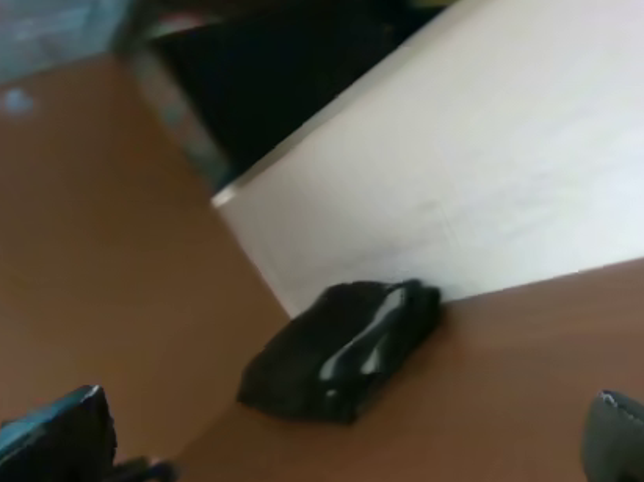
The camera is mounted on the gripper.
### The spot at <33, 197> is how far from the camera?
0.967 metres

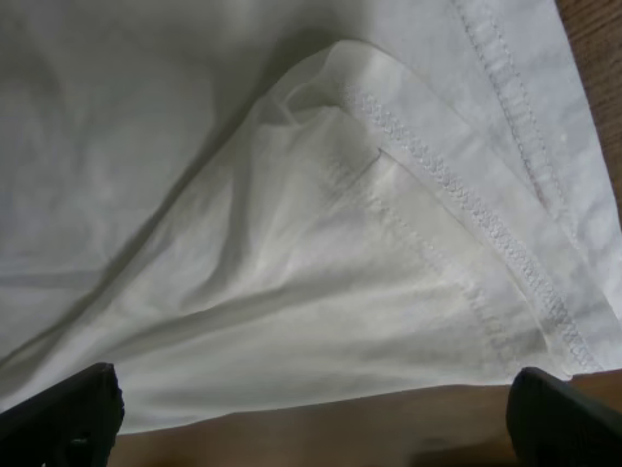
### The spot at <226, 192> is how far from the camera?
0.170 metres

